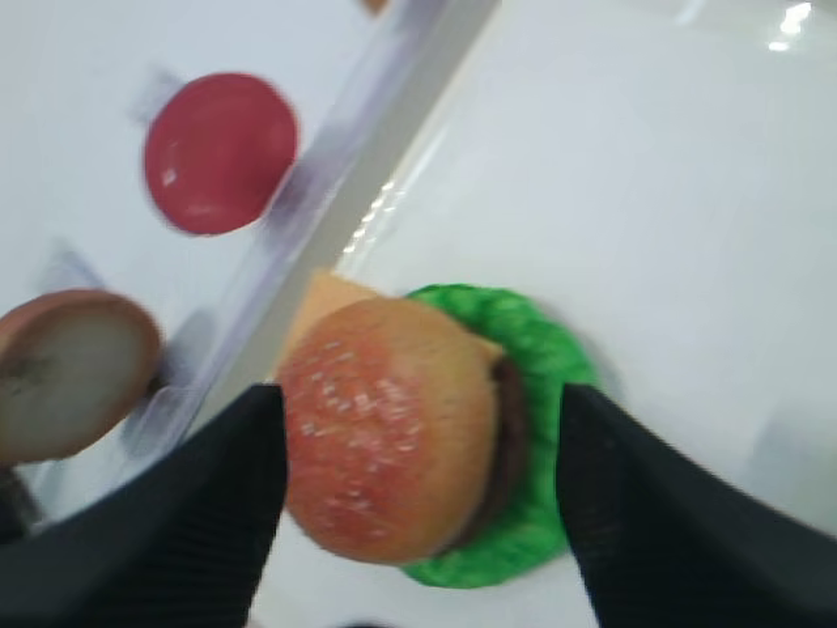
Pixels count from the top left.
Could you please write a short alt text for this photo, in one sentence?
A gripper's dark fingers are on either side of a toy burger on a white surface.
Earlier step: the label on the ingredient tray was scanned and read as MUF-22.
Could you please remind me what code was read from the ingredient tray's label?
MUF-22
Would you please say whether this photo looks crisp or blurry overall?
Blurry and soft
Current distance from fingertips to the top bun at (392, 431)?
7.6 cm
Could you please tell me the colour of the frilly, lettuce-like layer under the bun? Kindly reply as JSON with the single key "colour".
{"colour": "green"}
